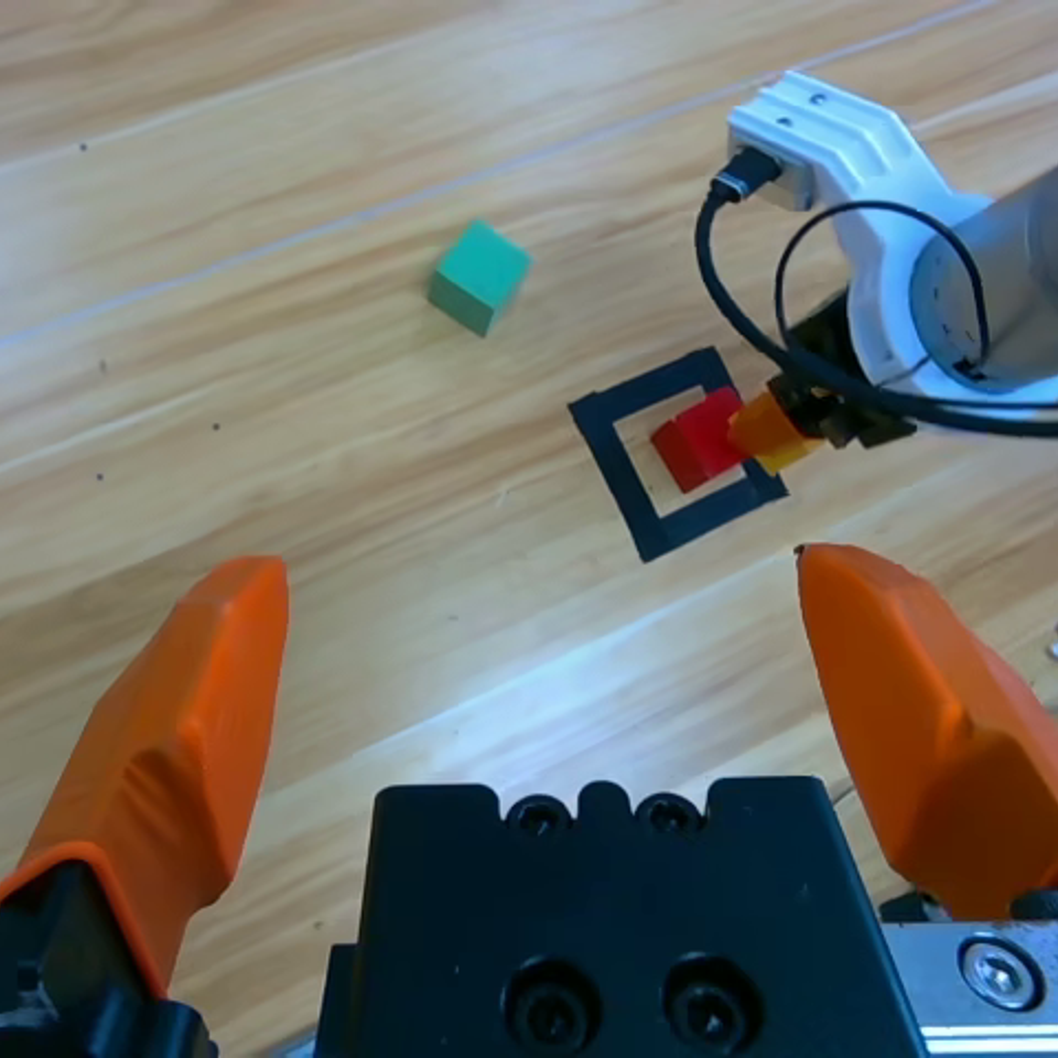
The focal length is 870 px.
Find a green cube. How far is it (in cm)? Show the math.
Position in the image: (477, 276)
Edge pixels: (450, 316), (505, 239)
Size in pixels = √((505 − 450)² + (316 − 239)²) = 95 px
True size ≈ 5.3 cm
Distance = focal length × true size / size in pixels = 870 × 5.3 / 95 = 48.5 cm
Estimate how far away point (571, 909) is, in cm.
7.0
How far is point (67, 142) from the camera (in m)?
0.498
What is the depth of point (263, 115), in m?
0.517
